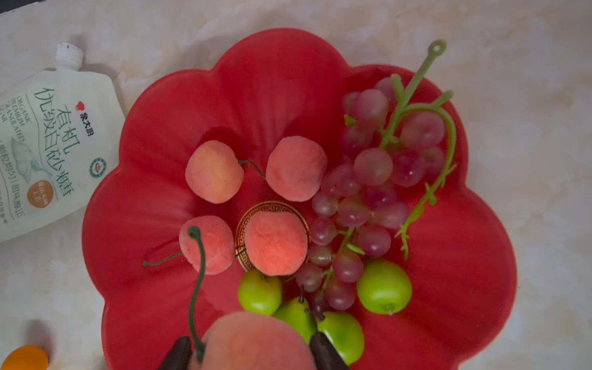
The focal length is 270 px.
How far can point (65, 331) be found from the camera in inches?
8.28

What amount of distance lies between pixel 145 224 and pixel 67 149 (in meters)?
0.110

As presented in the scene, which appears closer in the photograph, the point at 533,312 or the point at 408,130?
the point at 408,130

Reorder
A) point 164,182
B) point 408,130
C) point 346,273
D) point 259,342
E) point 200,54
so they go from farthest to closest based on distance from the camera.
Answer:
point 200,54
point 164,182
point 346,273
point 408,130
point 259,342

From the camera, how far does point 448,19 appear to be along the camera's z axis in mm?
219

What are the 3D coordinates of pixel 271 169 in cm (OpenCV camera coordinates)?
(-1.7, -1.0, 17.5)

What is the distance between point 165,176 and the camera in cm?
19.3

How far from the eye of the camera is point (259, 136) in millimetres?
207

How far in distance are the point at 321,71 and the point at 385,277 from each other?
0.404 ft

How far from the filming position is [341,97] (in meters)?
0.176

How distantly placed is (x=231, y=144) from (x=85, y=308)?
0.628ft

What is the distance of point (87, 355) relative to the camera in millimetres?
208

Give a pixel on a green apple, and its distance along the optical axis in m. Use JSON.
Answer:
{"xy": [383, 287], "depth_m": 0.166}

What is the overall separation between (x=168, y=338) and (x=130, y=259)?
61mm

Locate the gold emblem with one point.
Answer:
(243,226)

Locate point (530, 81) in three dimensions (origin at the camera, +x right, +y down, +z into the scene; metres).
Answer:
(0.154, -0.064, 0.212)

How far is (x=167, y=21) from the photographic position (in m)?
0.233

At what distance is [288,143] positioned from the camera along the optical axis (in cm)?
17.7

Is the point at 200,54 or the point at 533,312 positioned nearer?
the point at 533,312
